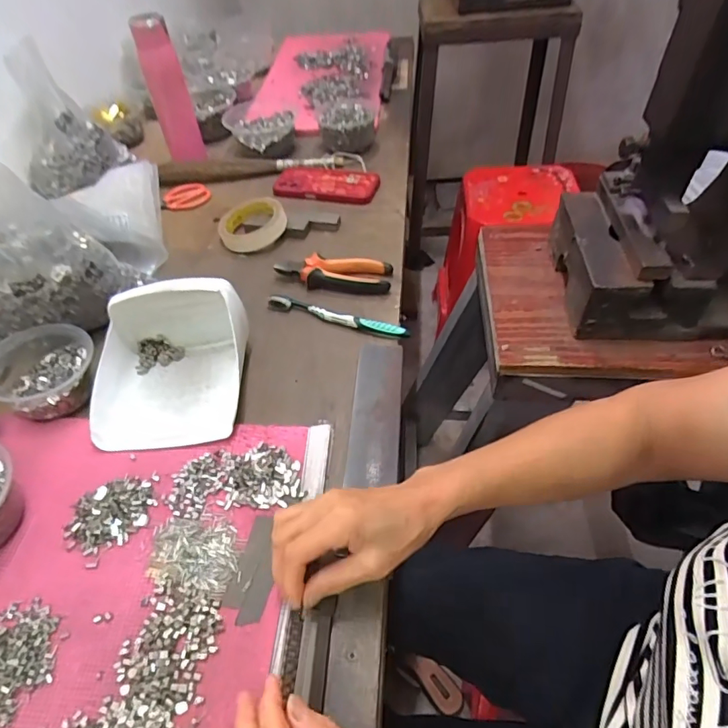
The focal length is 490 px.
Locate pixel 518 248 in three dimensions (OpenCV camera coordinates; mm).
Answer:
(228, -170, 759)

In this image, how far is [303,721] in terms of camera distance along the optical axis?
0.279 meters

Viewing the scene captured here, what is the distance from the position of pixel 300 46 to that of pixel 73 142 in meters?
0.705

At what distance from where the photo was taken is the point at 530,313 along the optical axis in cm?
65.2

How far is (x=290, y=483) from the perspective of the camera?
1.444 ft

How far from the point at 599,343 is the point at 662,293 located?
82 mm

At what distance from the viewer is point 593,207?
0.682m

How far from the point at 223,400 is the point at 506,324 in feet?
1.196

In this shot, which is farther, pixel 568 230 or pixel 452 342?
pixel 452 342

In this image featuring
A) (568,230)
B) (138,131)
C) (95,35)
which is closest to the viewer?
(568,230)

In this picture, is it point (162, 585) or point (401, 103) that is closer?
point (162, 585)

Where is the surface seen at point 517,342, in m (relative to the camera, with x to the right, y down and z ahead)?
(0.187, -0.024, 0.618)

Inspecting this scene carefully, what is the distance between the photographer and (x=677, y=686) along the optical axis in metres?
0.274

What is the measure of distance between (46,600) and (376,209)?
2.135 feet

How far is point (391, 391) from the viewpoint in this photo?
505 mm

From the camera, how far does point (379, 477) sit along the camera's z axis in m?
0.453

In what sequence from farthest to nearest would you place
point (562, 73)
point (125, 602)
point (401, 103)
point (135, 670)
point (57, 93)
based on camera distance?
1. point (562, 73)
2. point (401, 103)
3. point (57, 93)
4. point (125, 602)
5. point (135, 670)

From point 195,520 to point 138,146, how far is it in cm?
89.2

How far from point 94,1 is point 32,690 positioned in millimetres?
1449

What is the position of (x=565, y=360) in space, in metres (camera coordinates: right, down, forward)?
(0.237, -0.002, 0.594)

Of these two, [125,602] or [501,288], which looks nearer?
[125,602]

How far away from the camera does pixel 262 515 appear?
1.387 ft

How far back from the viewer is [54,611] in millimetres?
370
